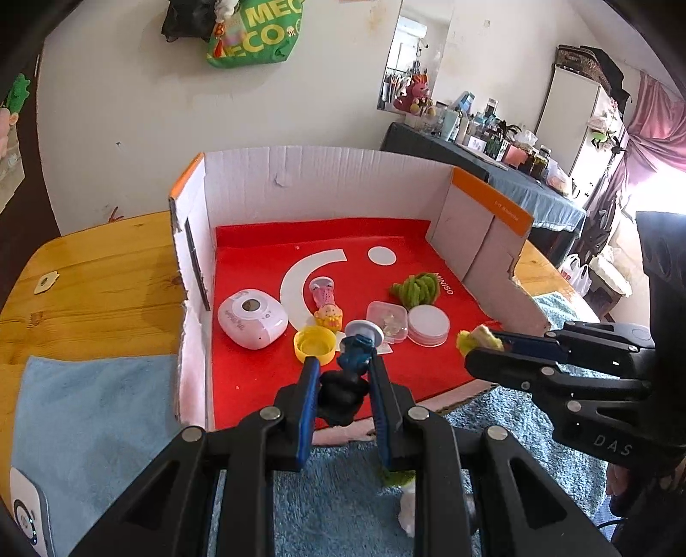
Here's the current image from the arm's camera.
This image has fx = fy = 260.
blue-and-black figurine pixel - (350, 373)
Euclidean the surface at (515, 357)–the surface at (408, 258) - 20 cm
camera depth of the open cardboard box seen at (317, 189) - 25 cm
